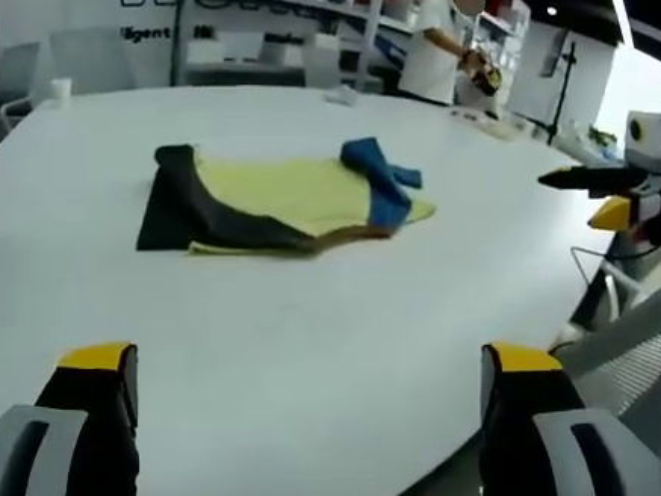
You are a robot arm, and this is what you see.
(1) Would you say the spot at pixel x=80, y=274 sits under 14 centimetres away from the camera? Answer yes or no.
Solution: No
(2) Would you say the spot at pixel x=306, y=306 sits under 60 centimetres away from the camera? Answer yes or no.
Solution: Yes
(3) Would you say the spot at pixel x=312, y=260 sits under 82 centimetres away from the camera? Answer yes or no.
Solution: Yes
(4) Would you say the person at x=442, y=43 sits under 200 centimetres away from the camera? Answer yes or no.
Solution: Yes
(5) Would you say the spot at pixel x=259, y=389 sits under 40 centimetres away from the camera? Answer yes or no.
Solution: Yes
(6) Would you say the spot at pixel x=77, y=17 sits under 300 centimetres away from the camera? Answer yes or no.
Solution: Yes
